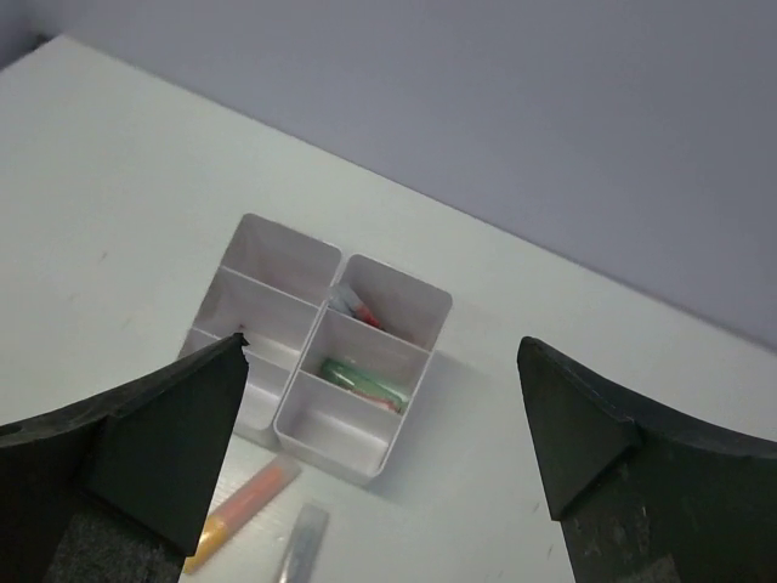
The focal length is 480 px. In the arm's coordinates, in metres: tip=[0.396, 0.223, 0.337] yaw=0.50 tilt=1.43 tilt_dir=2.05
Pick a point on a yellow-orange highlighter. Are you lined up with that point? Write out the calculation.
Yellow-orange highlighter: pixel (236, 510)
Where the gripper would land, going straight down: (340, 499)
Error right in the picture ≈ -0.086 m
Error up in the picture ≈ -0.013 m
Picture right, in the arm's axes = (cos(yaw), sin(yaw)) = (cos(0.50), sin(0.50)) = (0.878, 0.479)
Picture up, in the arm's axes = (-sin(yaw), cos(yaw)) = (-0.479, 0.878)
Move = error right × picture right + error up × picture up = -0.086 × (0.878, 0.479) + (-0.013) × (-0.479, 0.878) = (-0.069, -0.053) m
Target = tip + move = (0.396, 0.223) + (-0.069, -0.053) = (0.327, 0.170) m
Length of the move = √((-0.069)² + (-0.053)²) = 0.087 m
Lined up (within 0.02 m)? 0.087 ≥ 0.02, so no
